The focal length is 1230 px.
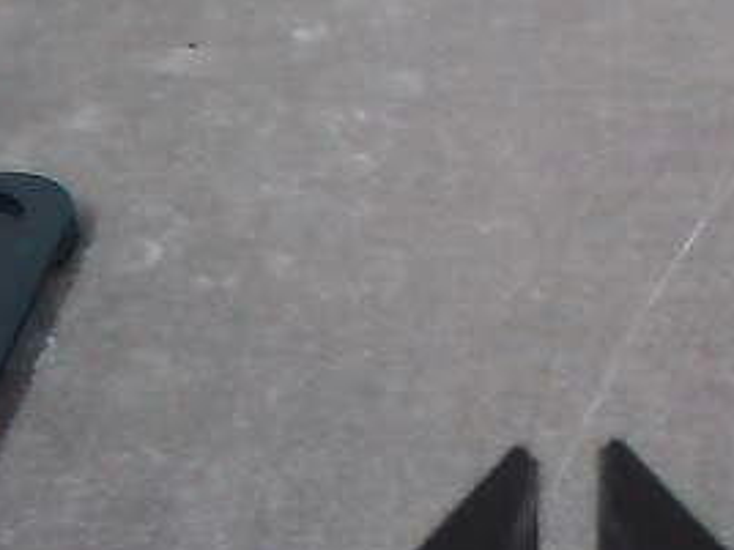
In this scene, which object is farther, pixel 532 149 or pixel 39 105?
pixel 39 105

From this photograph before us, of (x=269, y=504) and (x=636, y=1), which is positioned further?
(x=636, y=1)

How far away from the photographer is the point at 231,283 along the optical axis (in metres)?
0.342

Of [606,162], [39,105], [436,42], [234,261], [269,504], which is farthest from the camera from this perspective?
[436,42]

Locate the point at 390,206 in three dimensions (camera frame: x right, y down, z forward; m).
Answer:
(0.007, -0.020, 0.368)

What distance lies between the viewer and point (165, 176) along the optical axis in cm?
38.6

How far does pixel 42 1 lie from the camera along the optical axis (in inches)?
19.18

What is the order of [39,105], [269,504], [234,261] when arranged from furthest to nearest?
[39,105] → [234,261] → [269,504]

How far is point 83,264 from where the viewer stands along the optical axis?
1.153 feet

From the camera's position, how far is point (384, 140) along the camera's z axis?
398 millimetres

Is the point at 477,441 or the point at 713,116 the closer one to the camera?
the point at 477,441

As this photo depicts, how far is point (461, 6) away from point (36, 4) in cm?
15.9

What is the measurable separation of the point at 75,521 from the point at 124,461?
0.018 meters

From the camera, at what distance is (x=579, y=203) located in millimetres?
365

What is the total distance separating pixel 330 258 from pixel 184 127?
0.286 feet

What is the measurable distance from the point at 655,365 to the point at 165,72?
0.214 metres

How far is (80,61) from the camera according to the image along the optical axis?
1.466 ft

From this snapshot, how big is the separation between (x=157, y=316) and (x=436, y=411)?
81 millimetres

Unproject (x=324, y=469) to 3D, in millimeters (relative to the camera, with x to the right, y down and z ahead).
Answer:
(-9, 44, 287)

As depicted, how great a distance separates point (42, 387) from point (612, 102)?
0.675 ft

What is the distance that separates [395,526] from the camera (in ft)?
0.892

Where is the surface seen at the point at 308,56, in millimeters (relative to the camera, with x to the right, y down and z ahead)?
(-21, -79, 447)

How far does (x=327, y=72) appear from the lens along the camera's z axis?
437mm
